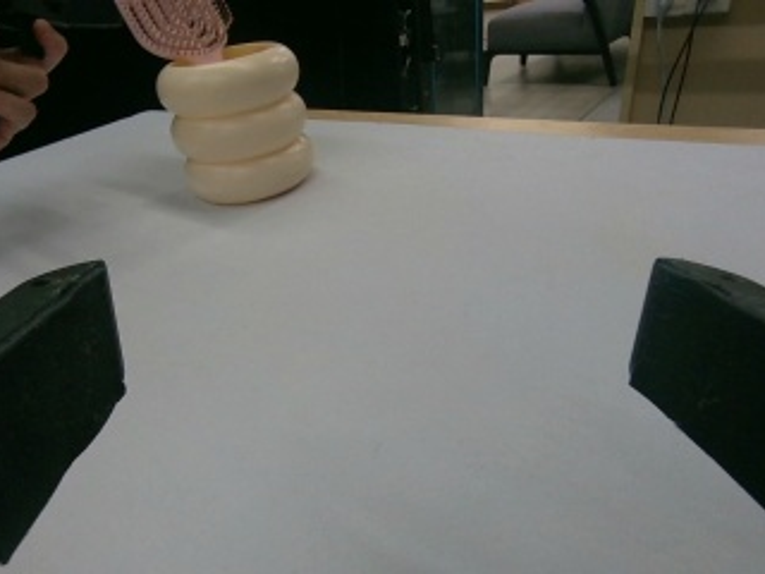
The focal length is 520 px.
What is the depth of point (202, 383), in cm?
22.5
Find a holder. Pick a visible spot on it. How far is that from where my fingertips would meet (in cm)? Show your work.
Where the fingertips would meet: pixel (379, 317), depth ≈ 11.2 cm
Holder: pixel (237, 118), depth ≈ 35.6 cm
Forward = object depth - fingertip depth = 35.6 - 11.2 = 24.4 cm
Right of the fingertips ≈ -7.8 cm
Down from the fingertips ≈ -12.2 cm
Distance = √(forward² + right² + down²) = √(24.4² + (-7.8)² + (-12.2)²) = 28.4 cm
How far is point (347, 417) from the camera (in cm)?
19.6
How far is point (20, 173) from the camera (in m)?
0.559
